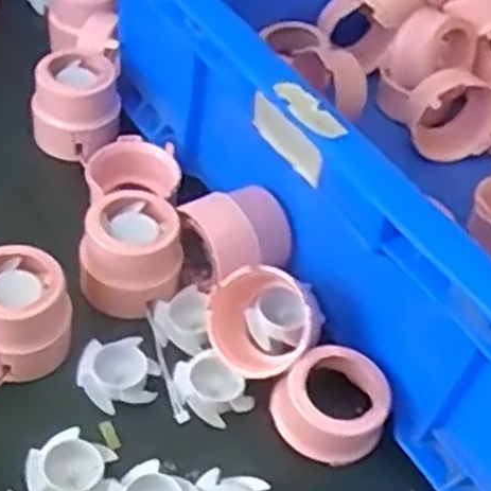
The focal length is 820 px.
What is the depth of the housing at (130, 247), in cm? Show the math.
Opposite edges: (130, 190), (130, 319)
True size ≈ 7.0 cm
Size in pixels = 319 - 190 = 129 px
Depth = focal length × true size / size in pixels = 820 × 7.0 / 129 = 44.5 cm
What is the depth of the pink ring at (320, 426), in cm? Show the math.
Opposite edges: (269, 405), (392, 405)
True size ≈ 6.0 cm
Size in pixels = 392 - 269 = 123 px
Depth = focal length × true size / size in pixels = 820 × 6.0 / 123 = 40.0 cm
